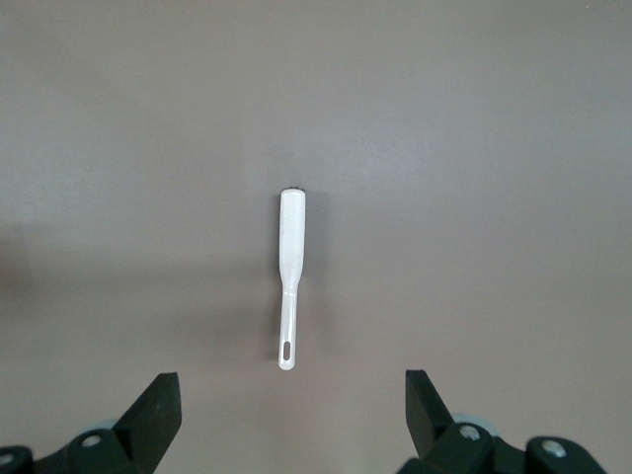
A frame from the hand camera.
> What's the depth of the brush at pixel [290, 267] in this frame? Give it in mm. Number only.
615
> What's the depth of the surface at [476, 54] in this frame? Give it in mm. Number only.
617
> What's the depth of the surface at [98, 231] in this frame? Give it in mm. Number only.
636
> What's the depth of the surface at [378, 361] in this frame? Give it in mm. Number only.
668
